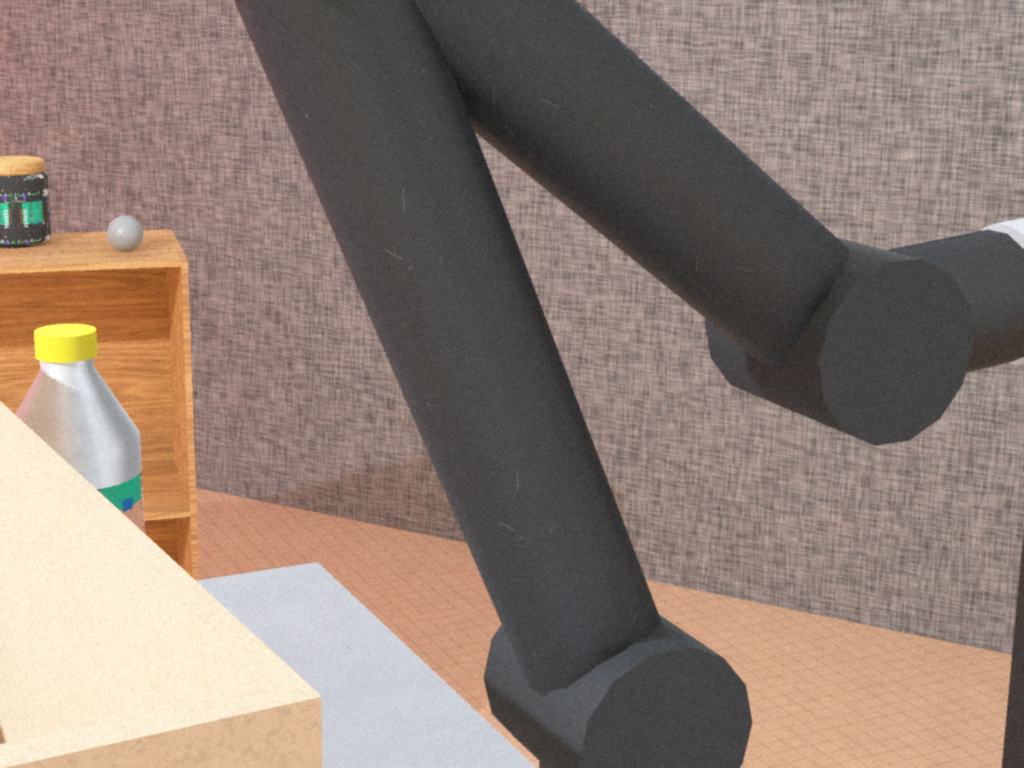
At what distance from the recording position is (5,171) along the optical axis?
2011 mm

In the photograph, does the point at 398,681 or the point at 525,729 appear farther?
the point at 398,681

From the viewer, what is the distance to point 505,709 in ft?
1.879

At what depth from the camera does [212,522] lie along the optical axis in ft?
12.778

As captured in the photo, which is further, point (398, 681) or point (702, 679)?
point (398, 681)

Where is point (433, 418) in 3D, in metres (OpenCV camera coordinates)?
(-0.023, 0.010, 0.502)

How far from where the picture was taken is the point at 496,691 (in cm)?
57.5

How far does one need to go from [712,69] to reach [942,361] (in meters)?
2.762

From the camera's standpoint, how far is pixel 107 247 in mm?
2052

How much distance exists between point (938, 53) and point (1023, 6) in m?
0.167

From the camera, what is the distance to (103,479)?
84.2cm

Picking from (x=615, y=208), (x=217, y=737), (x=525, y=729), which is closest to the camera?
(x=217, y=737)

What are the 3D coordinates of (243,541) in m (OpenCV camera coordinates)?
(-0.597, 0.350, 3.774)

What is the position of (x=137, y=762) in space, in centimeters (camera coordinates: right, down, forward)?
(-7.5, 7.6, 33.9)

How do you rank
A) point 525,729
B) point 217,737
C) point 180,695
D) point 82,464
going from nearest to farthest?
point 217,737
point 180,695
point 525,729
point 82,464

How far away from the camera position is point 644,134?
50.4cm

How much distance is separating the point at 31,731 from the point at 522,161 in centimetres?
24.5

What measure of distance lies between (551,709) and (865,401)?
5.72 inches

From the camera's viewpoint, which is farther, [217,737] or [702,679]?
[702,679]

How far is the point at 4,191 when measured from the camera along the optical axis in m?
2.014

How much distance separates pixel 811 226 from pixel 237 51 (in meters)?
3.392

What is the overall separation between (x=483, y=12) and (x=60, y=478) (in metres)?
0.183

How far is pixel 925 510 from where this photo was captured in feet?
10.637
